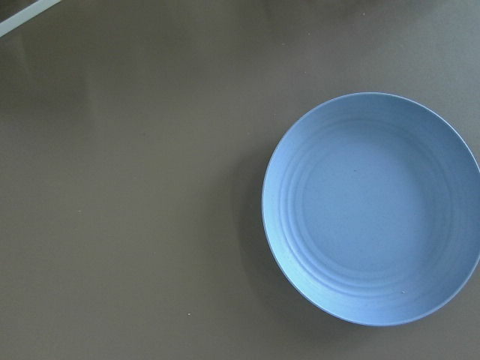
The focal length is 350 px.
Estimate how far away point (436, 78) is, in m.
0.39
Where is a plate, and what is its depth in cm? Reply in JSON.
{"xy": [370, 195], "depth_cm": 36.4}
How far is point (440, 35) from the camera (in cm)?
39.6
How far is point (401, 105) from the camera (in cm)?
35.6
